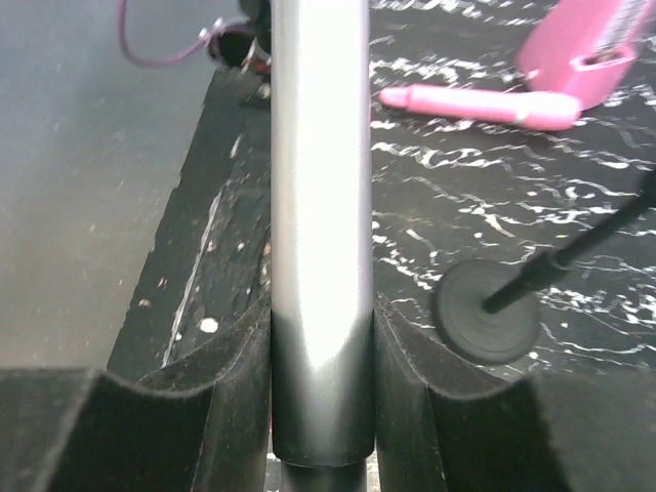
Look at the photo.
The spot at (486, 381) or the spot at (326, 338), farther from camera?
the spot at (326, 338)
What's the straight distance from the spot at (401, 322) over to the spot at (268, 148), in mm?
415 millimeters
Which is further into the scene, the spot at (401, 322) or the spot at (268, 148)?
the spot at (268, 148)
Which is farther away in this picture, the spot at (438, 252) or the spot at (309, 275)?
the spot at (438, 252)
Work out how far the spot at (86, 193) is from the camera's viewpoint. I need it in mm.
459 millimeters
